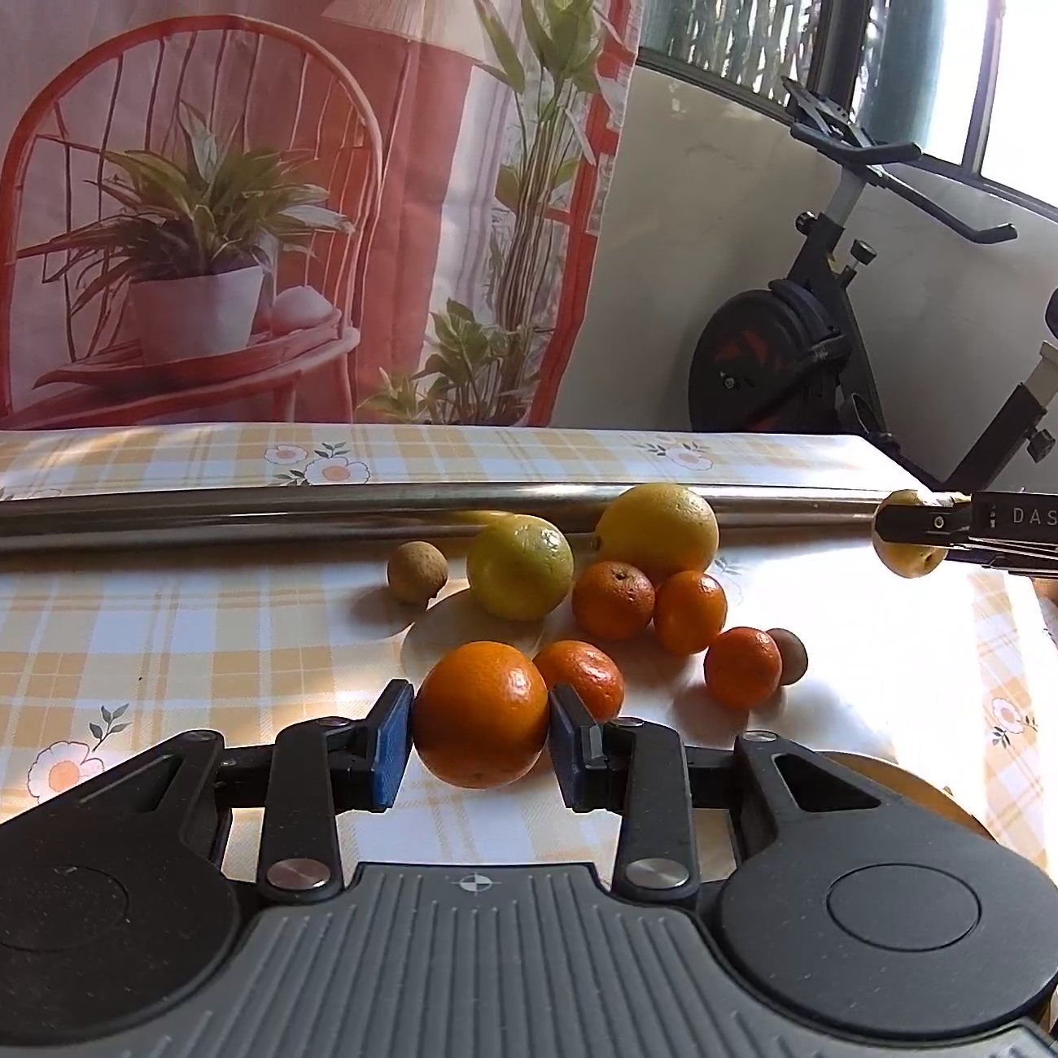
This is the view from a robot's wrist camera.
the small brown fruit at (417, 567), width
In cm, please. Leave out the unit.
3
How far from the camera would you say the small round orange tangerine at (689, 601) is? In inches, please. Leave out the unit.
10
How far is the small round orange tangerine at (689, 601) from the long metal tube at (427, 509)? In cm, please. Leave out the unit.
13
